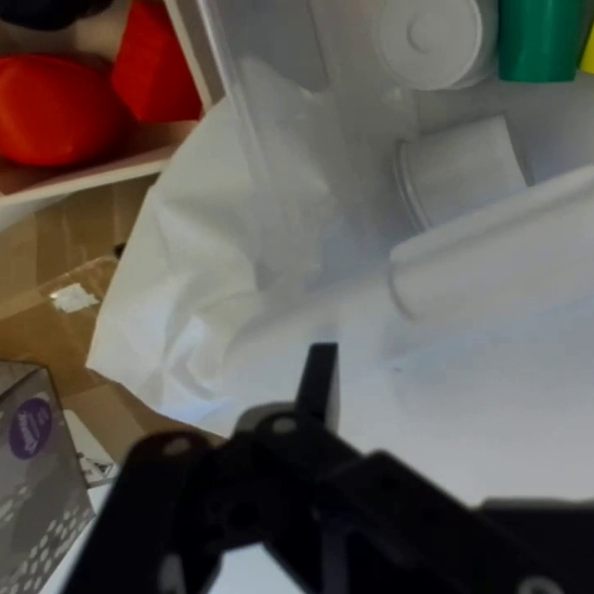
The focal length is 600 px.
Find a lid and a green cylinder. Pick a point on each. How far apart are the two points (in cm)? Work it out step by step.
Lid: pixel (430, 31), depth ≈ 20.3 cm
Green cylinder: pixel (532, 64), depth ≈ 22.1 cm
Offset in the image plane ≈ 3.9 cm
Depth offset = 22.1 - 20.3 = 1.8 cm
Straight-line distance = √(offset in the image plane² + depth offset²) = √(3.9² + 1.8²) = 4.3 cm
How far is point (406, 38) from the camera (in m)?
0.206
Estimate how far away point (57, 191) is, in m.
0.258
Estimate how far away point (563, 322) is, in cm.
15.1
